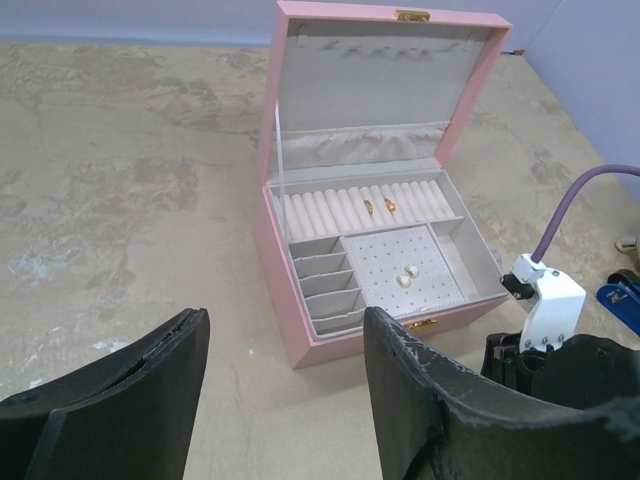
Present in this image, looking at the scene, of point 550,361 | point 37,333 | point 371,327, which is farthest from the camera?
point 37,333

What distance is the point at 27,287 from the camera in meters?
0.399

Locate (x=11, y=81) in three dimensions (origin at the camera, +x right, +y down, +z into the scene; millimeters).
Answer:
(-385, -198, 520)

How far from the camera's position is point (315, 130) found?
1.424ft

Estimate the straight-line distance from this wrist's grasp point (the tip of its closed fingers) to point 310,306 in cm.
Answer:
25.1

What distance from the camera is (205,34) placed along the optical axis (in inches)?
26.39

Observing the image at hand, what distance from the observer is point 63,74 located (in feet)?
1.799

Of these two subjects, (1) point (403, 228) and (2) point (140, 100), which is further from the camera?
(2) point (140, 100)

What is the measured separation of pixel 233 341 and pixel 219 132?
0.285m

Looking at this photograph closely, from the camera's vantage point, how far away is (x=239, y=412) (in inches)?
15.56

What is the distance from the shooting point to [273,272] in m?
0.439

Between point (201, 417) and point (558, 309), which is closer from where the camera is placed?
point (558, 309)

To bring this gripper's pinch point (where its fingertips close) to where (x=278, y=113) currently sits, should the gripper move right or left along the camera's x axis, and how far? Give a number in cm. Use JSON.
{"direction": "left", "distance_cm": 2.7}

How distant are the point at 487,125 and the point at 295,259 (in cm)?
48.6

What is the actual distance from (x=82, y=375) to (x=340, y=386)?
37.7 centimetres

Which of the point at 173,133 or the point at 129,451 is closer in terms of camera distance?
the point at 129,451

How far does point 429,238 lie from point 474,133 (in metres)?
0.330

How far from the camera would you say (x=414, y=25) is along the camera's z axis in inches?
14.85

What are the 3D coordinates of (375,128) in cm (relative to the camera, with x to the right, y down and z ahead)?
(5.8, -11.8, 45.8)

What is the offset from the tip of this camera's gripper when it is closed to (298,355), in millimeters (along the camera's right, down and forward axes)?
(-8, 82, 255)

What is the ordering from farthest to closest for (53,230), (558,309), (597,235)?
(597,235) > (53,230) > (558,309)

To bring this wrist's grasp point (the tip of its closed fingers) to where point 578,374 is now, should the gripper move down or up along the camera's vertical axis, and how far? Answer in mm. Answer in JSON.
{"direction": "down", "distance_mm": 53}

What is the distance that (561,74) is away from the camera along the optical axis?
2.836 ft

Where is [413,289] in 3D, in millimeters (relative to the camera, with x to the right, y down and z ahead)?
(92, 49, 429)

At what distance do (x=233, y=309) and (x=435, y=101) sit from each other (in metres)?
0.308

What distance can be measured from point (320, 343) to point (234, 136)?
1.060 feet

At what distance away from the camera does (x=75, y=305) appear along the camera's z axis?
0.404 metres
